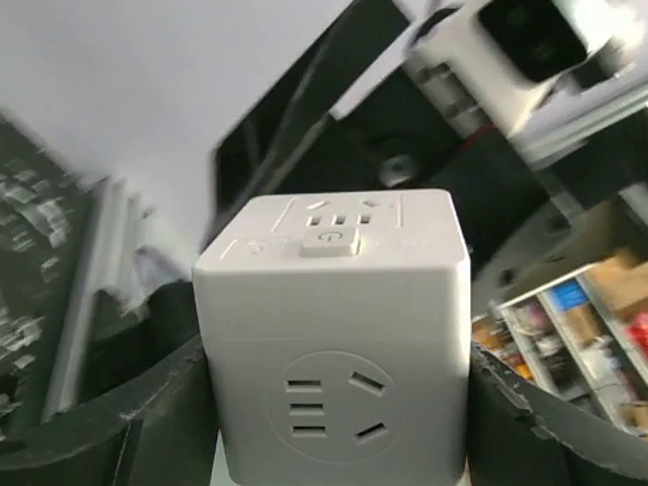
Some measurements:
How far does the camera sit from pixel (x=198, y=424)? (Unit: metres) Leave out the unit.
0.115
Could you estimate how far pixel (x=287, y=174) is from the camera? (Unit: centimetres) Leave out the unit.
25.7
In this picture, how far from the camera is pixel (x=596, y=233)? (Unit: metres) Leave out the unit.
4.315
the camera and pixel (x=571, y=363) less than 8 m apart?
yep
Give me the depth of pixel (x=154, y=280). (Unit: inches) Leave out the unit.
30.0
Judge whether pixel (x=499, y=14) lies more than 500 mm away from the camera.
nope
